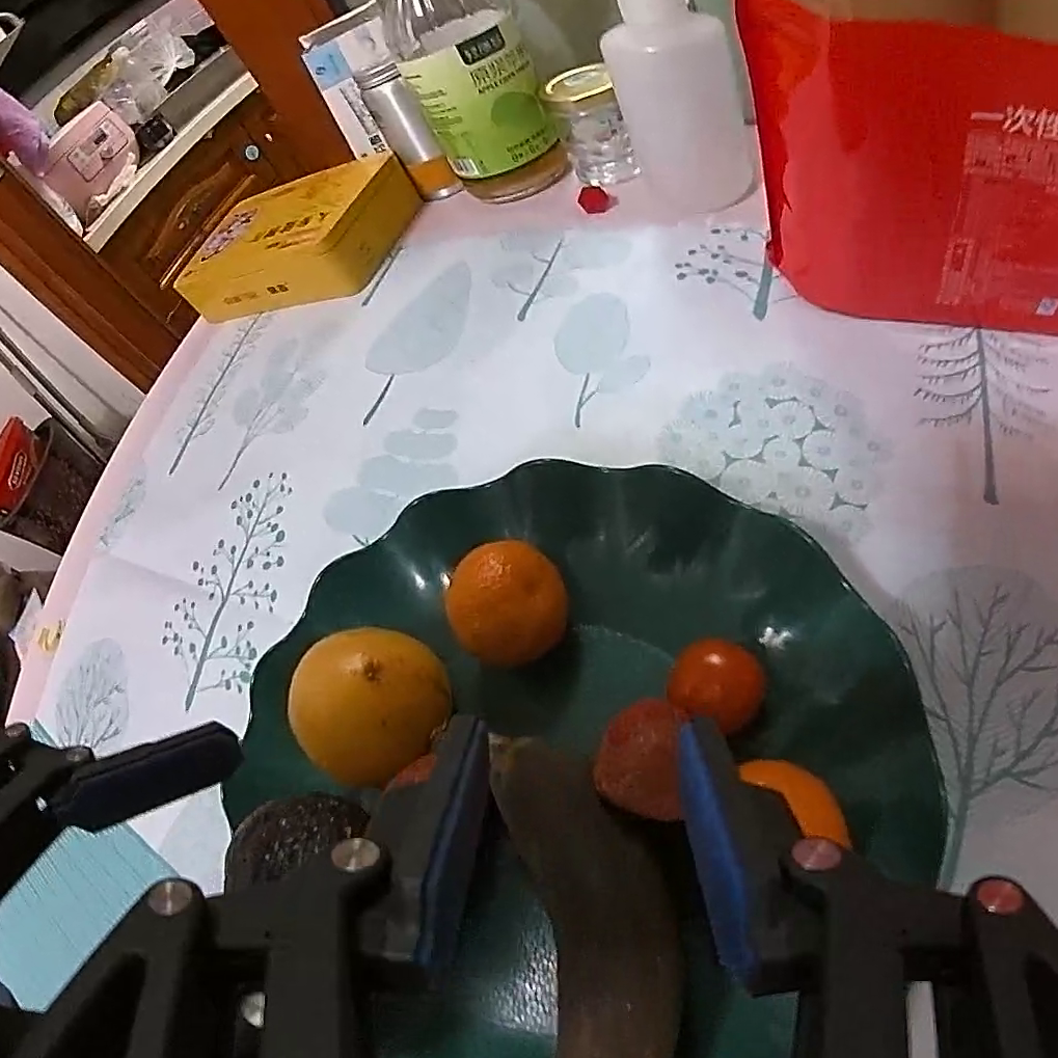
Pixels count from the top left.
Turning the camera which way, left or right, would succeed in moving the round tomato seen at (714, 680) toward the centre of the frame?
[1] left [2] right
Answer: [2]
If the round tomato seen at (714, 680) were pushed a little toward the right edge of the frame, would it get farther from the centre?
[1] no [2] yes
Answer: [2]
